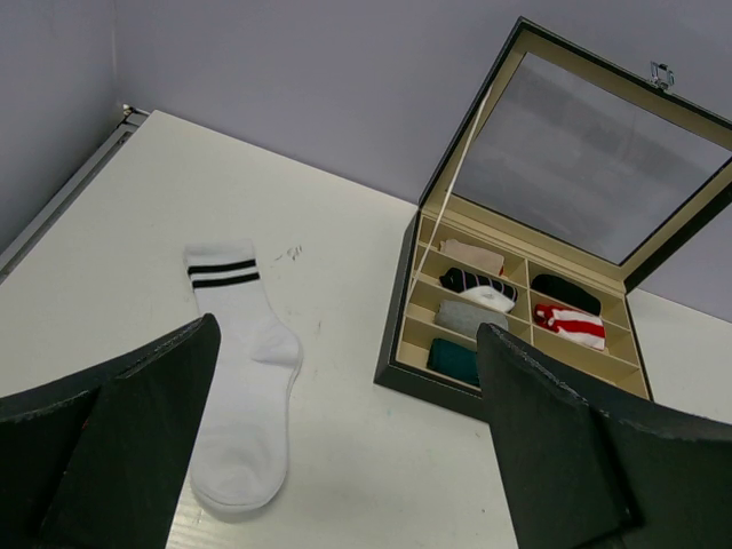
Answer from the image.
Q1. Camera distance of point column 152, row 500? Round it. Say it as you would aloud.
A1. Ten centimetres

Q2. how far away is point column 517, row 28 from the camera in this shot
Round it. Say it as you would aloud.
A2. Forty-six centimetres

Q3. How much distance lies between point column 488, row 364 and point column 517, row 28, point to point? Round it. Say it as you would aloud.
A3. Forty-five centimetres

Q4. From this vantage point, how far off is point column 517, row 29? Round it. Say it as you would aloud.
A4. Forty-six centimetres

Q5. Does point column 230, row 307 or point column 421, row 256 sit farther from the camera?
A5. Point column 421, row 256

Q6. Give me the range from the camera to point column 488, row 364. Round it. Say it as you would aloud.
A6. Fourteen centimetres

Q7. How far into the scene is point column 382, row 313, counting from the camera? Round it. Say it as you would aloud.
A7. Fifty-three centimetres

